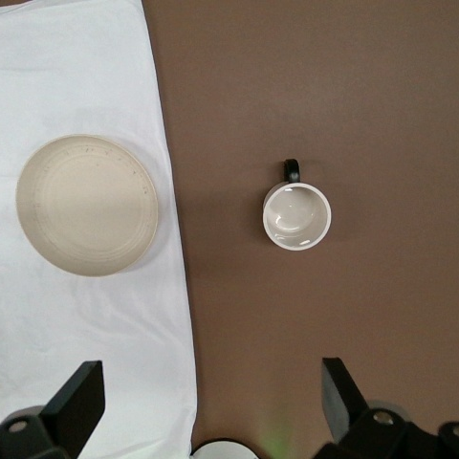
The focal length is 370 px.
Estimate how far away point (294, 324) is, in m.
0.65
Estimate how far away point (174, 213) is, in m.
0.60
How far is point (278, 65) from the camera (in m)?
0.55
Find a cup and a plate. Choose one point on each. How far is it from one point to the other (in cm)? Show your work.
Cup: at (295, 207), depth ≈ 59.6 cm
Plate: at (87, 205), depth ≈ 60.1 cm
Offset across the image ≈ 33.8 cm
Depth offset = 60.1 - 59.6 = 0.5 cm
Straight-line distance = √(offset across the image² + depth offset²) = √(33.8² + 0.5²) = 33.8 cm
